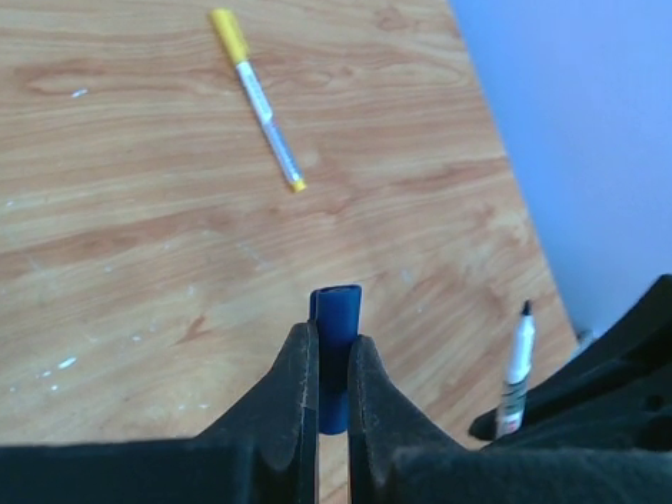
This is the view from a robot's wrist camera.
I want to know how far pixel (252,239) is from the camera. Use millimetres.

376 millimetres

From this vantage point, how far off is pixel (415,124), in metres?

0.569 metres

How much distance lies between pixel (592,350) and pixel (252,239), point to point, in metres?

0.218 metres

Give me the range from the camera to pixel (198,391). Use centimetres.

31.6 centimetres

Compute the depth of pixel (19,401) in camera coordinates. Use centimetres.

25.1 centimetres

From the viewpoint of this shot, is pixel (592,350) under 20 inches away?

Yes

